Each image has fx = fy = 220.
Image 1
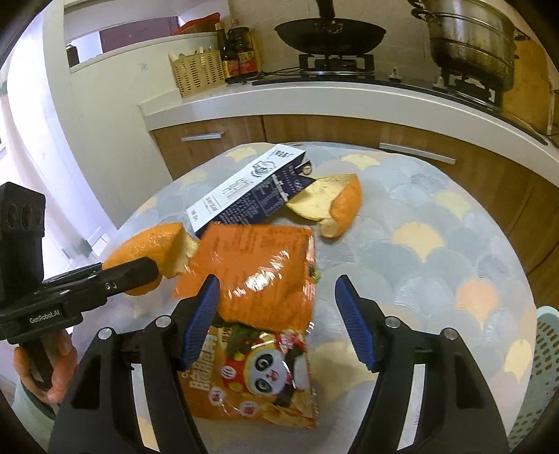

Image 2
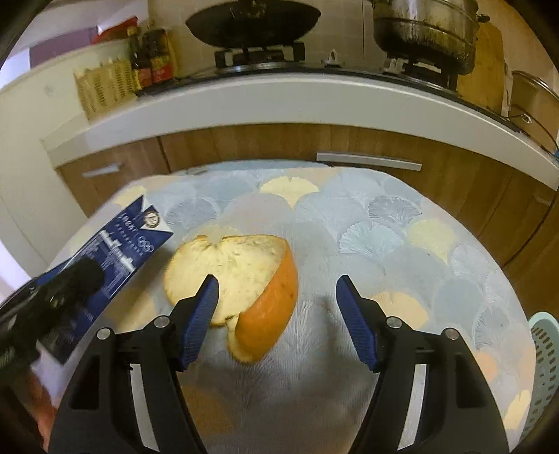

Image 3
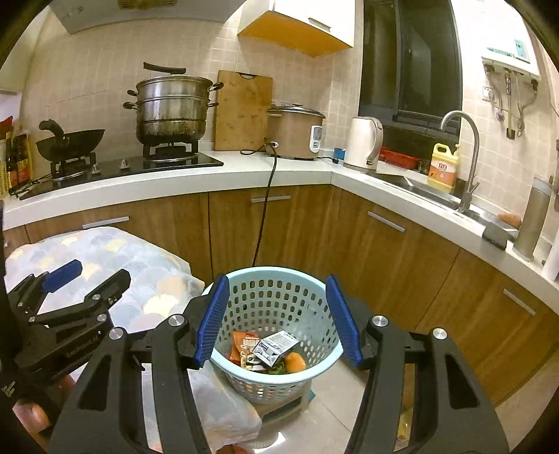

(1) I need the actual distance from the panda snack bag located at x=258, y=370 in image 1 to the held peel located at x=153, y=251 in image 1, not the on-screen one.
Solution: 11 cm
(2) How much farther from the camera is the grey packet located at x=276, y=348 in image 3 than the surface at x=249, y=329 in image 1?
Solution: 25 cm
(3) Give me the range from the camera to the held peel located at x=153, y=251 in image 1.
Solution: 13 cm
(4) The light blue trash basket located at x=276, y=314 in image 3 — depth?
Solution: 50 cm
